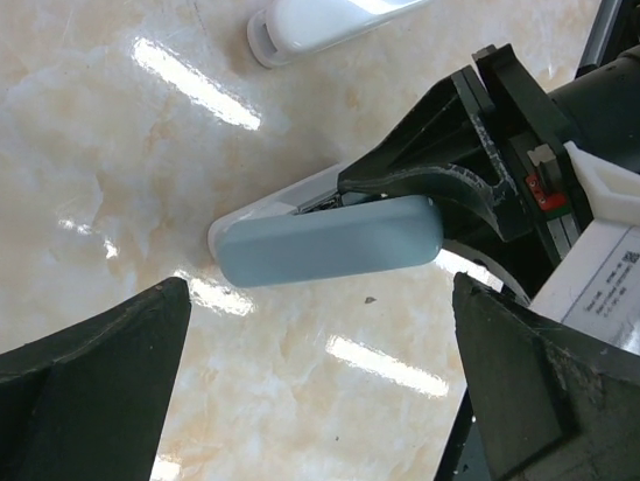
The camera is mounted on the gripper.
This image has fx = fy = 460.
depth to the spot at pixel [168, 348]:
13.0 centimetres
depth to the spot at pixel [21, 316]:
19.7 centimetres
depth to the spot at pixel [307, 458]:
29.0 centimetres
